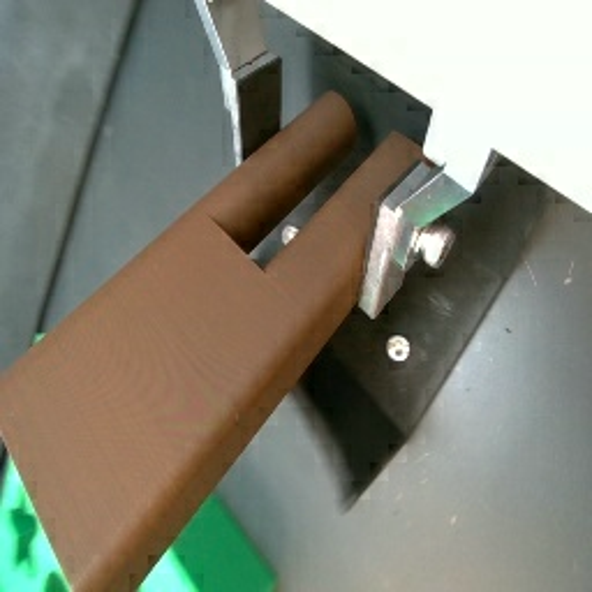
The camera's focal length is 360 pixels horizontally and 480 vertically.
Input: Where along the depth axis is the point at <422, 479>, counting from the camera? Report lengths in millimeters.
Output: 178 mm
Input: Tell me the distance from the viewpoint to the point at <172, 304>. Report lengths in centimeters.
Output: 11.3 cm
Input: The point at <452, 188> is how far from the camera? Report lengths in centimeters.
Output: 9.8 cm
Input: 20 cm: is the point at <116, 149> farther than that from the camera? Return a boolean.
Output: true
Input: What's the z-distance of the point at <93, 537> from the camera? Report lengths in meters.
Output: 0.082 m
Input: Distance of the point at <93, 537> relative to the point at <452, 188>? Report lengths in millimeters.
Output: 111 mm
